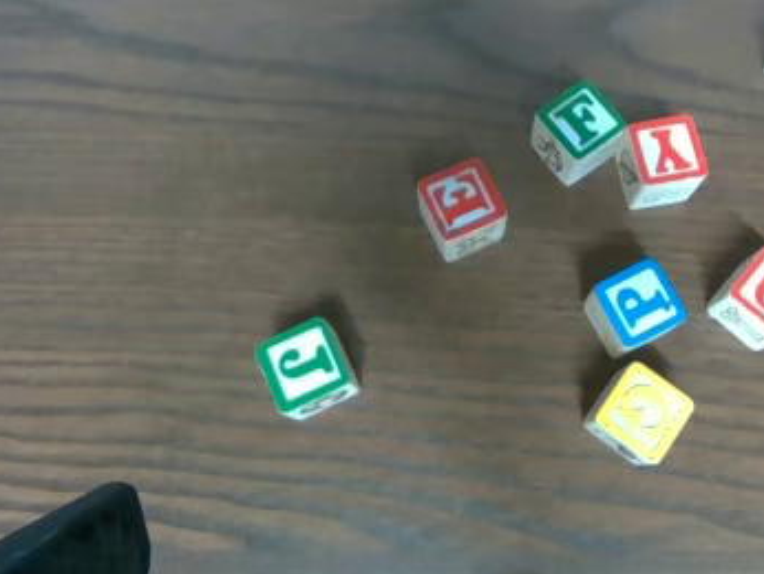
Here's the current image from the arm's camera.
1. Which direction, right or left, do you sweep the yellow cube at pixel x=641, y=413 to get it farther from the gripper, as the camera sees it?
right
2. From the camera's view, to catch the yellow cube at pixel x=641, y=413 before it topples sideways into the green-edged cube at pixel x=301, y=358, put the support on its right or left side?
left
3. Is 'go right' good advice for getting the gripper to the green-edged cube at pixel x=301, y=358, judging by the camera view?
no
